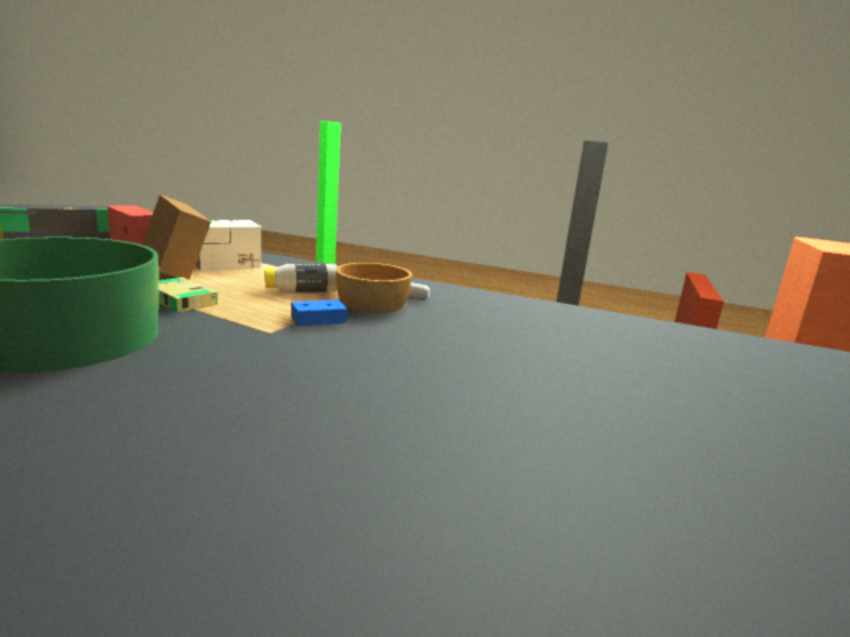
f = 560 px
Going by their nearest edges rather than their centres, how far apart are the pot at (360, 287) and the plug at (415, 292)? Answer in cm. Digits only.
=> 1.0
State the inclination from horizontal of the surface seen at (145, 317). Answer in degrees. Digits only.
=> 86
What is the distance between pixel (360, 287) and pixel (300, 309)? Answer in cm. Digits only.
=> 9.9
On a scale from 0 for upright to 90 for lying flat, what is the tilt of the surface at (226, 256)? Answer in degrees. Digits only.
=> 0
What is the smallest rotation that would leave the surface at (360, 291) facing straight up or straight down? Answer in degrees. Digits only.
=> 85
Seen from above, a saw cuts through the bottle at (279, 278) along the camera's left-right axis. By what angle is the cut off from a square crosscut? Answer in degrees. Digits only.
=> 69
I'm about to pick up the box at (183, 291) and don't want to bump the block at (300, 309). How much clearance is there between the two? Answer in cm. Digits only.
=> 10.6
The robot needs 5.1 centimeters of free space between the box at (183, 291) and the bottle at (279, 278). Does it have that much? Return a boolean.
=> True
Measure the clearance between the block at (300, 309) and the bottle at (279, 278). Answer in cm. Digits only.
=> 9.0
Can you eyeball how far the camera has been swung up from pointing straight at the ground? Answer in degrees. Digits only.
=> 72
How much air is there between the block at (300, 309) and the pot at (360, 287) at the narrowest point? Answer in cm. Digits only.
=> 2.5
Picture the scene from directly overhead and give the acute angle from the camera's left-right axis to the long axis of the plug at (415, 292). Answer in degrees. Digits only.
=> 18
